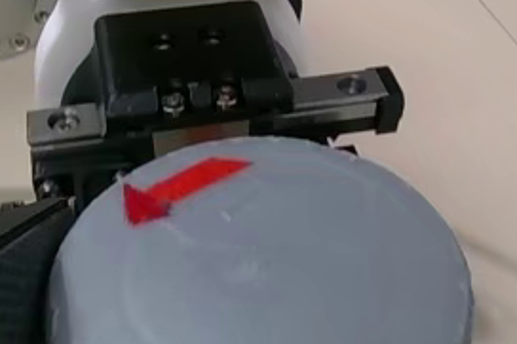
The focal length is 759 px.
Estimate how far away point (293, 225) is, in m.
0.089
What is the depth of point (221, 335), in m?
0.078
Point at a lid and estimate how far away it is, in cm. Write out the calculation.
Location: (261, 323)
Edge pixels: (50, 327), (470, 327)
Size in the image = 470 - 50 = 420 px
Actual size ≈ 4.6 cm
Depth = focal length · actual size / size in the image = 759 · 4.6 / 420 = 8.3 cm
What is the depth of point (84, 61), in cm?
16.5
